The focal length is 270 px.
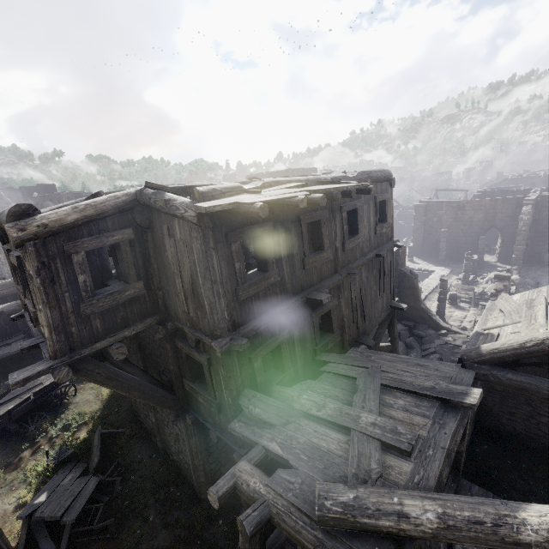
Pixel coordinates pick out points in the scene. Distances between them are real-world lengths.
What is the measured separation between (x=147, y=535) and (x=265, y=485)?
6457mm

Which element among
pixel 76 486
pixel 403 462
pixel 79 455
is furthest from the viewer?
pixel 79 455

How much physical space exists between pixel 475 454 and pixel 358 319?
647 centimetres

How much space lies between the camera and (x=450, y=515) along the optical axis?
3.02 metres

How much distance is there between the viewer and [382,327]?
12070 millimetres

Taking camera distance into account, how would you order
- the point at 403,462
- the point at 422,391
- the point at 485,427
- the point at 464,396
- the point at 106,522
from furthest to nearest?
the point at 485,427 → the point at 106,522 → the point at 422,391 → the point at 464,396 → the point at 403,462

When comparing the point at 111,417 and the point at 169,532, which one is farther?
the point at 111,417

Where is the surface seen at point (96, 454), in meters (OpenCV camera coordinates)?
(-6.11, 6.17, 9.42)

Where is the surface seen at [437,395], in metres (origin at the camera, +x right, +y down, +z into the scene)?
(3.04, 2.26, 5.11)

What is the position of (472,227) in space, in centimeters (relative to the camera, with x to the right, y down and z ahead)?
(2212, -523, 3070)

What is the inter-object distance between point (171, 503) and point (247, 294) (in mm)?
7600

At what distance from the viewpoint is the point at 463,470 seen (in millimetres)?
9344

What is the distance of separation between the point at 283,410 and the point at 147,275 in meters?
4.39

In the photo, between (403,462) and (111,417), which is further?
(111,417)

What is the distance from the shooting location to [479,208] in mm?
29734

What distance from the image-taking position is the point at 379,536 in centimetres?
319

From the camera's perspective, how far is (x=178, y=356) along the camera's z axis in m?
7.24

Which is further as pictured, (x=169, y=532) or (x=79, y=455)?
(x=79, y=455)

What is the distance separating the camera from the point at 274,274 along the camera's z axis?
6477mm

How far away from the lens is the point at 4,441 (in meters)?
10.5

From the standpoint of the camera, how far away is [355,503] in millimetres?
3191

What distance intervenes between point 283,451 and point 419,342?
576 inches

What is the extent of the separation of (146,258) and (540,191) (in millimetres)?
44557
